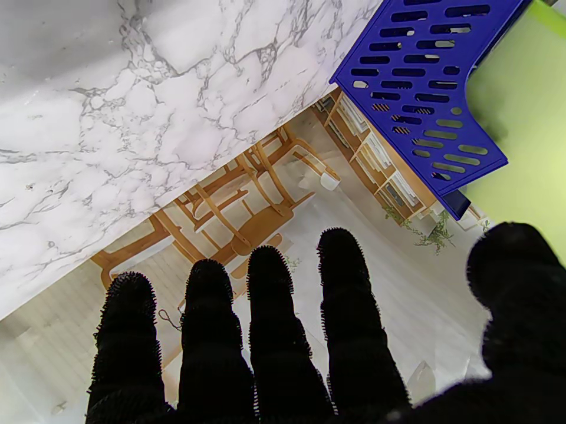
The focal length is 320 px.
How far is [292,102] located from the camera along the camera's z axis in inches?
18.87

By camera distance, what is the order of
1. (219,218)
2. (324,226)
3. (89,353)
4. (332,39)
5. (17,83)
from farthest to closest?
(324,226) > (219,218) > (89,353) > (332,39) > (17,83)

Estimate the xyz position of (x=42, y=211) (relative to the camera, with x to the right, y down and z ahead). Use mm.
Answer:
(-186, 0, 251)

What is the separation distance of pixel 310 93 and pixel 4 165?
413 millimetres

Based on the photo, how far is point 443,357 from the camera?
679mm

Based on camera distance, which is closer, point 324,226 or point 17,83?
point 17,83

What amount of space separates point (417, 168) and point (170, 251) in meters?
0.46

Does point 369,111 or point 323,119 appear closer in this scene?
point 369,111

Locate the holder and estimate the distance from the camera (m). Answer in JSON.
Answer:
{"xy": [427, 88], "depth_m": 0.420}

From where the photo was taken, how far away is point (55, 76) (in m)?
0.16

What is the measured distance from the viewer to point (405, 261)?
0.79 metres

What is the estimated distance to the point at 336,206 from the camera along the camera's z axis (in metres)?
0.81

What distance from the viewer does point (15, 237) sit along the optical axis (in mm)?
252

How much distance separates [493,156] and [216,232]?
49.9 cm

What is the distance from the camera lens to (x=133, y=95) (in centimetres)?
21.6

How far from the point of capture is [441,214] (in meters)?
0.93

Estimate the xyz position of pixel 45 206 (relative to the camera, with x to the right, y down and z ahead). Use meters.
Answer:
(-0.181, -0.004, 0.248)

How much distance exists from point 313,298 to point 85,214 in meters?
0.47
